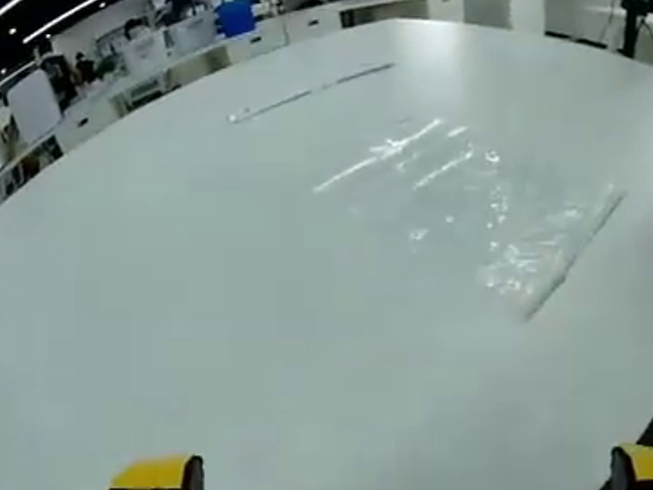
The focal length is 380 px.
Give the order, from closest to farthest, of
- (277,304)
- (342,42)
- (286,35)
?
(277,304) → (342,42) → (286,35)

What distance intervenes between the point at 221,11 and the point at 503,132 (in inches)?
98.16

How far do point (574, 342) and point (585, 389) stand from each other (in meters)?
0.028

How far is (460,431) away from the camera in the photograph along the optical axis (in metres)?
0.145

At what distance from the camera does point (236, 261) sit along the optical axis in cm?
28.1

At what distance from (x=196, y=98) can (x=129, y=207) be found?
472 mm

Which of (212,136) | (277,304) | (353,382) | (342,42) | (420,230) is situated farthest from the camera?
(342,42)

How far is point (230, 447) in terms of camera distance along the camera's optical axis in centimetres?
16.8

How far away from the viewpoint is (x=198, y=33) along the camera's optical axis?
2.222m

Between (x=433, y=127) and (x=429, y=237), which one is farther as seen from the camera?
(x=433, y=127)

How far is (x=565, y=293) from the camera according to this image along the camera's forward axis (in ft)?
0.602

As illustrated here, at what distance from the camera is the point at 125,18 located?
3.965 metres

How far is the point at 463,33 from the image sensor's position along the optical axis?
815 mm

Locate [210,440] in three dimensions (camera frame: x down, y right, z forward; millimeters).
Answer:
(97, -64, 173)

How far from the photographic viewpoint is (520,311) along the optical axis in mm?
184

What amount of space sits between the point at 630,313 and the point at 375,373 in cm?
14.6

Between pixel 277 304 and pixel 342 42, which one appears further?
pixel 342 42

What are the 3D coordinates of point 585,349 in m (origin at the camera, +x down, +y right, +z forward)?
(0.051, 0.128, 0.155)

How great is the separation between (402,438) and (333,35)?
3.871 ft

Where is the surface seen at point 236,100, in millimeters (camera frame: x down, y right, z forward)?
(-267, -175, 665)

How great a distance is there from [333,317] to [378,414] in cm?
6.7

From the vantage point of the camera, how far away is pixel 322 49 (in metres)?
0.887

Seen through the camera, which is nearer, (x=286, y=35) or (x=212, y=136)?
(x=212, y=136)
